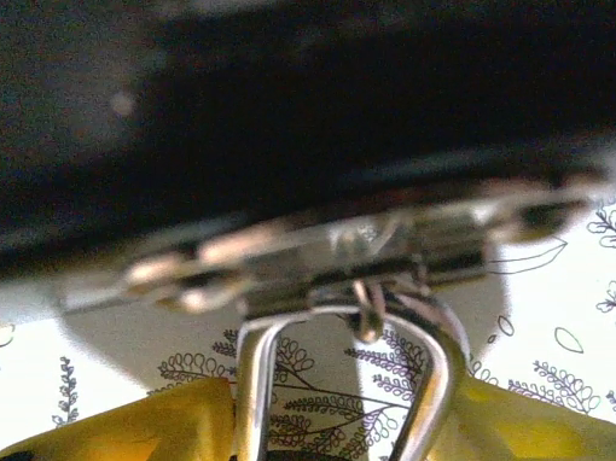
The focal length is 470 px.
How far does the camera sit from the padlock at pixel (253,406)? Use inches.
3.1
Give the depth of pixel (306,394) relative to the camera. Use inches.
3.8
Compare the depth of pixel (575,369) and pixel (150,421). Which is farther?
pixel (575,369)
